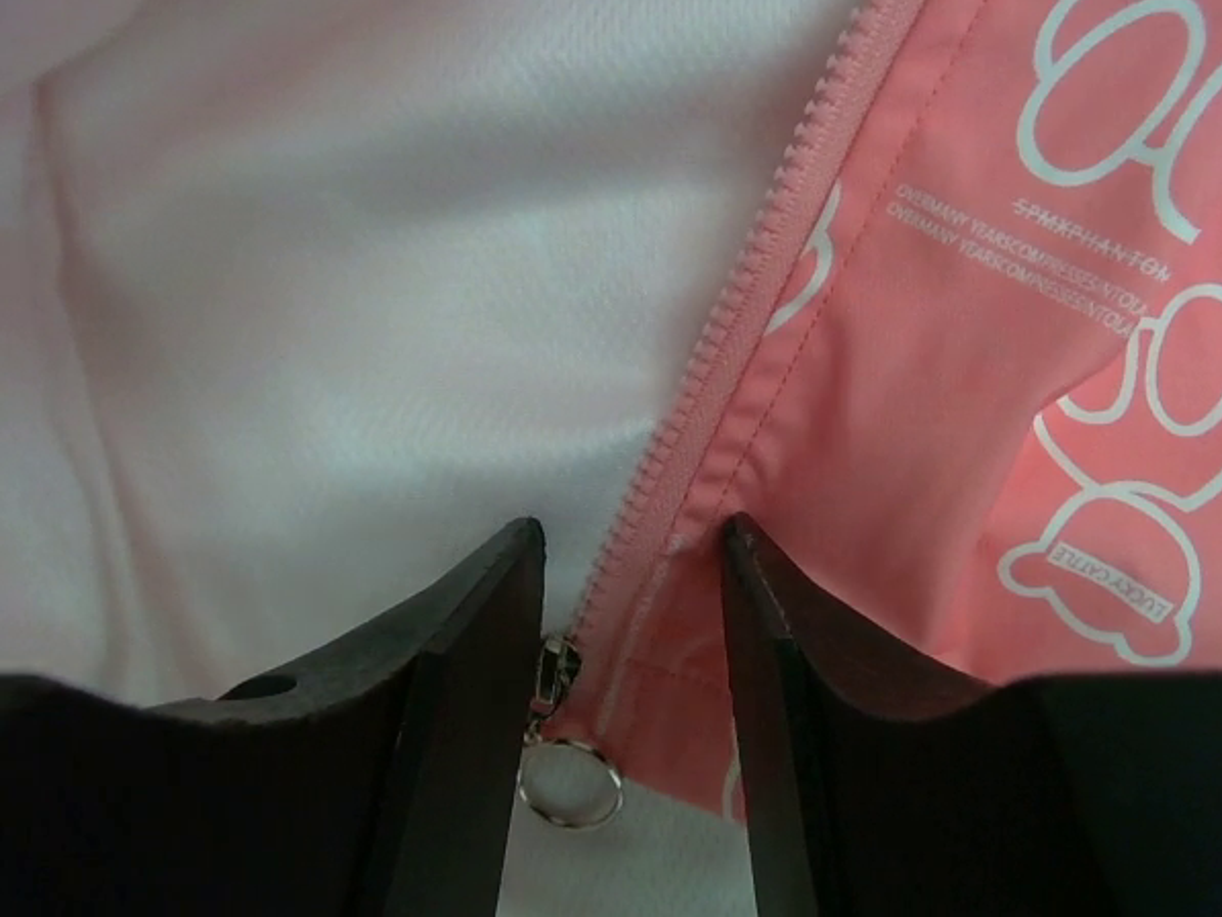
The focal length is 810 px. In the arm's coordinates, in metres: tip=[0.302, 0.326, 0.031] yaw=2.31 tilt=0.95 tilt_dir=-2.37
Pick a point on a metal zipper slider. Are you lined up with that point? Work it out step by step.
Metal zipper slider: pixel (561, 660)
Going straight down, the gripper lands at: (631, 536)
Error right in the picture ≈ -0.012 m
Error up in the picture ≈ -0.021 m
Picture right, in the arm's axes = (cos(yaw), sin(yaw)) = (cos(2.31), sin(2.31)) = (-0.674, 0.739)
Picture up, in the arm's axes = (-sin(yaw), cos(yaw)) = (-0.739, -0.674)
Move = error right · picture right + error up · picture up = -0.012 · (-0.674, 0.739) + (-0.021) · (-0.739, -0.674) = (0.024, 0.005) m
Target = tip + move = (0.302, 0.326) + (0.024, 0.005) = (0.326, 0.331) m
Distance to move = √(0.024² + 0.005²) = 0.025 m
Lined up (within 0.02 m)? 0.025 ≥ 0.02, so no
